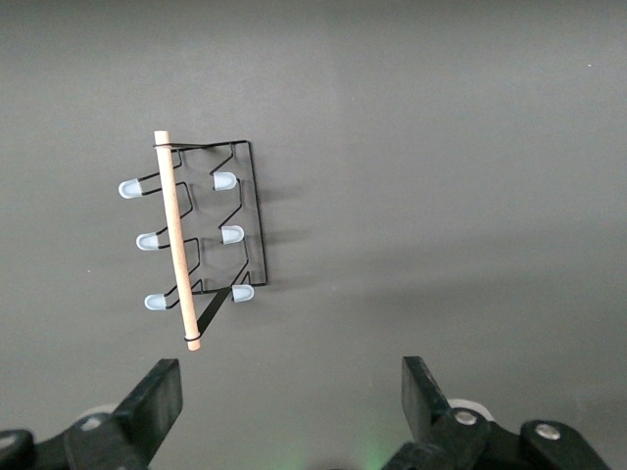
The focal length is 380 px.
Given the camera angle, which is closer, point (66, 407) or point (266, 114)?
point (266, 114)

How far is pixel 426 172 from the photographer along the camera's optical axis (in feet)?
1.90

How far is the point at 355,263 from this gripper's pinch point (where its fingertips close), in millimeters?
449

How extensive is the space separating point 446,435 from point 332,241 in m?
0.50

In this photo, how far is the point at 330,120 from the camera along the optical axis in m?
0.56

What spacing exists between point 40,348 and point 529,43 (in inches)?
35.62

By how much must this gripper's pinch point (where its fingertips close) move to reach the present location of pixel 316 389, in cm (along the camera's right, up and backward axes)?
(1.1, -19.6, -48.7)

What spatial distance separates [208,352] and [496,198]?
1.737 ft

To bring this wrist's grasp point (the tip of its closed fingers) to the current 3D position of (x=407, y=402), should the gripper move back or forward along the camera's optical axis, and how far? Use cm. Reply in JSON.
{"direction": "back", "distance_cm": 1.8}

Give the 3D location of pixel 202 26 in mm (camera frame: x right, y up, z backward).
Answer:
(-162, 302, -536)

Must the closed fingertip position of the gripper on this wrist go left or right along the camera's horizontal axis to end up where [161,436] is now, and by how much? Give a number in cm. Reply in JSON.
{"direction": "left", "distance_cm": 4.4}

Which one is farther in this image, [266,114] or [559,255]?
[559,255]

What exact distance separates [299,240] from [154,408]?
47.6 centimetres

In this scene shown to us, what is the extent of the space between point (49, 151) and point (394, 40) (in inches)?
21.15

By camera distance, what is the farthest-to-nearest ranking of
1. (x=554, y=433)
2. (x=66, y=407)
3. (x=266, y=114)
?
(x=66, y=407)
(x=266, y=114)
(x=554, y=433)

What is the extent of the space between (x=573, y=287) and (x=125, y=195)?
26.72 inches

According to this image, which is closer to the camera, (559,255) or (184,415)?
(559,255)

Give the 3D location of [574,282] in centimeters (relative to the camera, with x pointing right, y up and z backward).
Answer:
(42.3, -7.1, -61.6)

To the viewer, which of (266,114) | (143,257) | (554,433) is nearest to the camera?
(554,433)

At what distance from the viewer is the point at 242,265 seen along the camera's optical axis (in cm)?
60.6

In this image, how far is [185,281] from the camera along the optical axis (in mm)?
423

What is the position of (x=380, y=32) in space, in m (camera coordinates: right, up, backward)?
(0.092, 0.295, -0.539)

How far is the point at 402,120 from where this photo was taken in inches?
22.17

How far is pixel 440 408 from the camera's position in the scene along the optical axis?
114mm

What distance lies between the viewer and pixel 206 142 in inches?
22.33

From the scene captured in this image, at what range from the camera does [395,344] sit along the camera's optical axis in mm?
635

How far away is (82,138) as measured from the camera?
56.5 cm
